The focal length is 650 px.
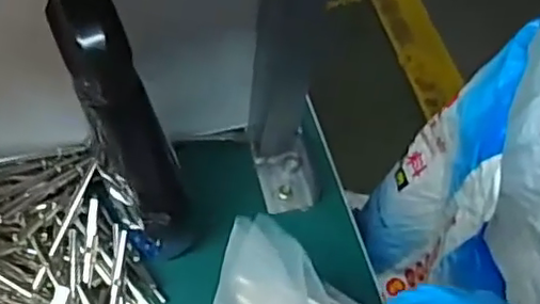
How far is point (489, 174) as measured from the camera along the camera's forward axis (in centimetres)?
63.4

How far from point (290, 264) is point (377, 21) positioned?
4.300 ft

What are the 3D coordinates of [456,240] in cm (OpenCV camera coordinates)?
(19.0, 9.3, 69.3)

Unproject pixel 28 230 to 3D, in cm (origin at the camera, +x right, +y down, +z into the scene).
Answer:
(-17.1, 5.5, 44.2)

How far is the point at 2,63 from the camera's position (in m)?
0.49

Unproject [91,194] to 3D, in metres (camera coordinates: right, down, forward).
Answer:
(-0.130, 0.031, 0.462)

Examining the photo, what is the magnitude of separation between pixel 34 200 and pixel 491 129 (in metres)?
0.43

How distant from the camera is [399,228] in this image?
923 millimetres

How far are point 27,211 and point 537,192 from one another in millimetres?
495

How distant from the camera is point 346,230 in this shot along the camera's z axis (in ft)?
1.64

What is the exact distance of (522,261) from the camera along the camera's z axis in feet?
2.55

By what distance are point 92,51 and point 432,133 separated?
2.029ft

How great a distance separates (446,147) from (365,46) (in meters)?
0.78

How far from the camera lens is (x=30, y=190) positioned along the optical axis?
0.46 metres

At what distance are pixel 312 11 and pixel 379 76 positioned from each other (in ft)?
0.73

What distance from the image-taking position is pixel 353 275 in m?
0.48

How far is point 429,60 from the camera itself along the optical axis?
5.074ft

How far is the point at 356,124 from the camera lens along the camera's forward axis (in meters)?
1.54
